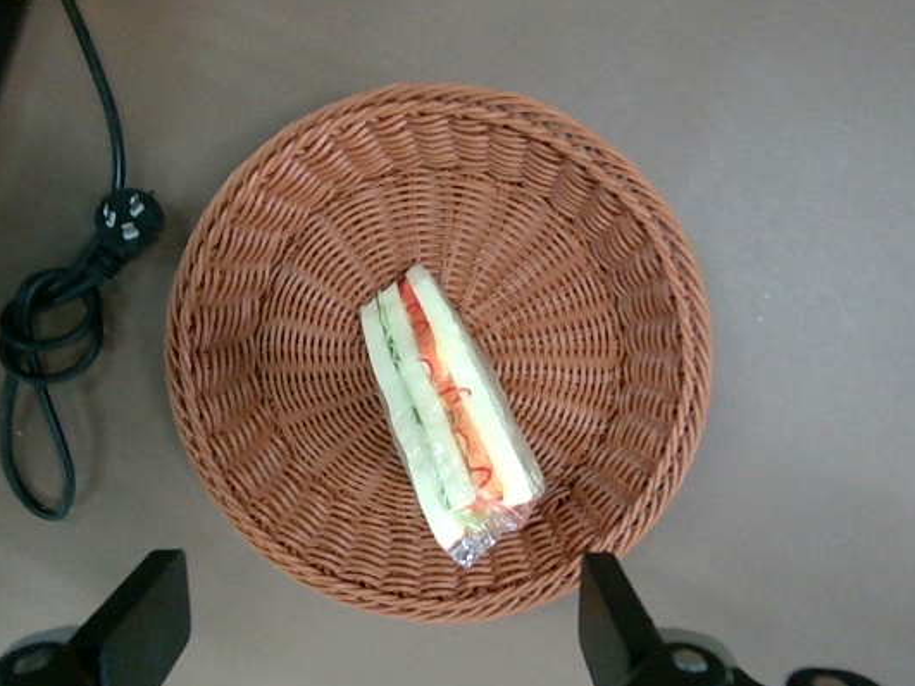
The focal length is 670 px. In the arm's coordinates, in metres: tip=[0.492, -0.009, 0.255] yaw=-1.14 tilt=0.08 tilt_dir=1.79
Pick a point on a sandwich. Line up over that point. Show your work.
Sandwich: pixel (443, 411)
Where the gripper would land: (436, 409)
Error right in the picture ≈ 0.003 m
Error up in the picture ≈ 0.000 m
Picture right, in the arm's axes = (cos(yaw), sin(yaw)) = (cos(-1.14), sin(-1.14)) = (0.418, -0.909)
Picture up, in the arm's axes = (-sin(yaw), cos(yaw)) = (0.909, 0.418)
Move = error right × picture right + error up × picture up = 0.003 × (0.418, -0.909) + 0.000 × (0.909, 0.418) = (0.001, -0.003) m
New position = tip + move = (0.492, -0.009) + (0.001, -0.003) = (0.493, -0.012) m
Distance to move = √(0.001² + (-0.003)²) = 0.003 m
Lined up before moving (within 0.02 m)? 0.003 < 0.02, so yes
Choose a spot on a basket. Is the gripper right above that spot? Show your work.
Basket: pixel (281, 359)
Where the gripper would land: (436, 409)
Error right in the picture ≈ -0.100 m
Error up in the picture ≈ 0.011 m
Picture right, in the arm's axes = (cos(yaw), sin(yaw)) = (cos(-1.14), sin(-1.14)) = (0.418, -0.909)
Picture up, in the arm's axes = (-sin(yaw), cos(yaw)) = (0.909, 0.418)
Move = error right × picture right + error up × picture up = -0.100 × (0.418, -0.909) + 0.011 × (0.909, 0.418) = (-0.032, 0.095) m
New position = tip + move = (0.492, -0.009) + (-0.032, 0.095) = (0.460, 0.086) m
Distance to move = √((-0.032)² + 0.095²) = 0.100 m
Lined up (within 0.02 m)? 0.100 ≥ 0.02, so no
